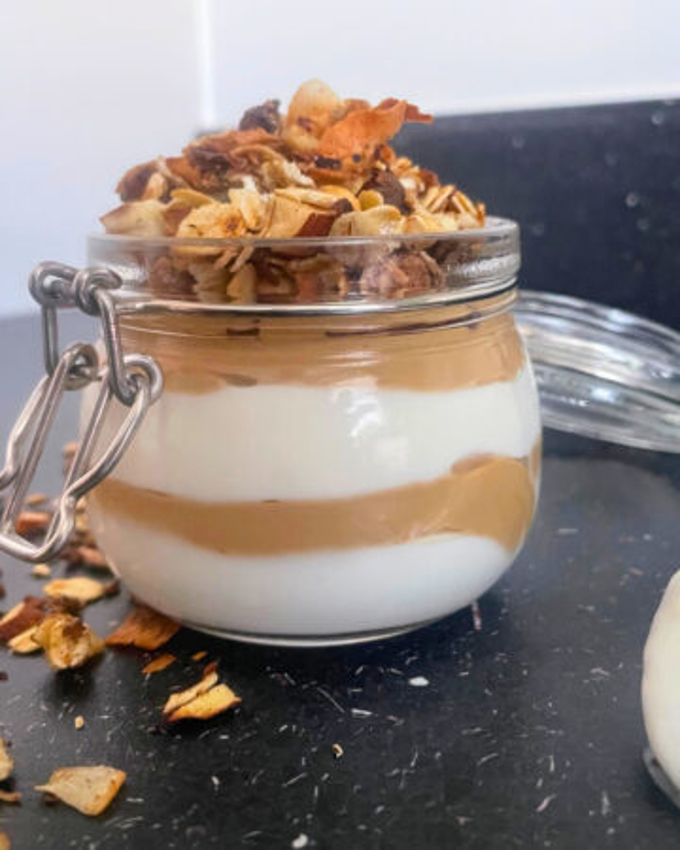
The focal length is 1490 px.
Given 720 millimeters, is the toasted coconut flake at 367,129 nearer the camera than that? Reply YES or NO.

YES

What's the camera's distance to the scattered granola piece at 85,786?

Maybe 250 millimeters.

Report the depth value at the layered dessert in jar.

The layered dessert in jar sits about 268 millimeters away.

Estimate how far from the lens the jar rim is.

Looks like 274 millimeters.

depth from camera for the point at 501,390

286 millimeters.

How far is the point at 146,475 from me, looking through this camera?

It's roughly 276 millimeters from the lens.

